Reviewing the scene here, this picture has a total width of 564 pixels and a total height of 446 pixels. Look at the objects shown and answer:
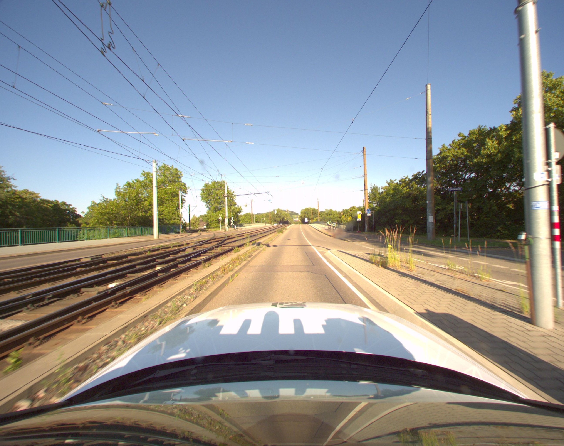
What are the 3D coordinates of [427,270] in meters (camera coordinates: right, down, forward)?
(4.05, 1.37, 6.04)

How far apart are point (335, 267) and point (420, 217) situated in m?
18.6

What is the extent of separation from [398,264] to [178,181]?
47.9 meters

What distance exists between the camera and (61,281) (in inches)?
233

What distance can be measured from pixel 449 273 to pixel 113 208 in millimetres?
30599

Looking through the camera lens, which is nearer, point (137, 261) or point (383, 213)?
point (137, 261)

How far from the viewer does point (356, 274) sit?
19.4ft

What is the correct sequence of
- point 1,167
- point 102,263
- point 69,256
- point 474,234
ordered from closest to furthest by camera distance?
point 102,263 → point 69,256 → point 474,234 → point 1,167

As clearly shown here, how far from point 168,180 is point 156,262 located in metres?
45.2

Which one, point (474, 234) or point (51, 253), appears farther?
point (474, 234)

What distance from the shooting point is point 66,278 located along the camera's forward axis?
6129 millimetres

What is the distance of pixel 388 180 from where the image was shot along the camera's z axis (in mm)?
27666

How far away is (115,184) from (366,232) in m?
32.9

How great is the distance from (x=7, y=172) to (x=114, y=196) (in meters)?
21.7

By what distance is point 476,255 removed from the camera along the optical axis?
9504 millimetres

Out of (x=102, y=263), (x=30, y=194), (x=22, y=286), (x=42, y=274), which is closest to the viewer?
(x=22, y=286)

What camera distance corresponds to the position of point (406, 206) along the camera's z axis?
21769 mm

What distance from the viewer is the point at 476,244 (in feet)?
42.1

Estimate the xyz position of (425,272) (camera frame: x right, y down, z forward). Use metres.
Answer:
(3.85, 1.37, 5.85)

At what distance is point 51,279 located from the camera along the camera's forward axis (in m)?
5.74

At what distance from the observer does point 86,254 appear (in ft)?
37.0

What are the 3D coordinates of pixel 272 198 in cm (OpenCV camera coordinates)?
(-273, -454, 4180)

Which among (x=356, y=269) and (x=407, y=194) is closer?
(x=356, y=269)
